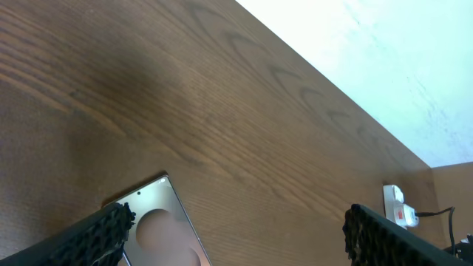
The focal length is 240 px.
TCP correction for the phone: Left: 8.3cm / down: 15.6cm.
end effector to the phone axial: 11.3cm.
